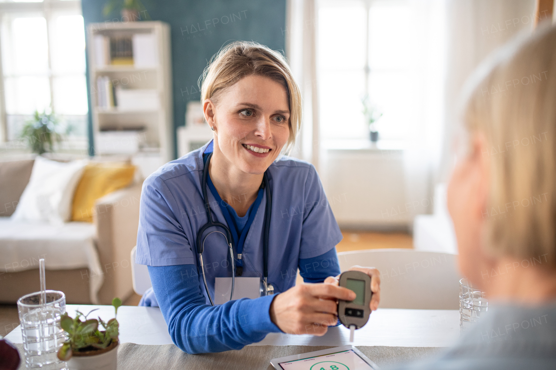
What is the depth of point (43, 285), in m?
0.78
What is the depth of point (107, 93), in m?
4.21
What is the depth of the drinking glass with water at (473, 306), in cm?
90.5
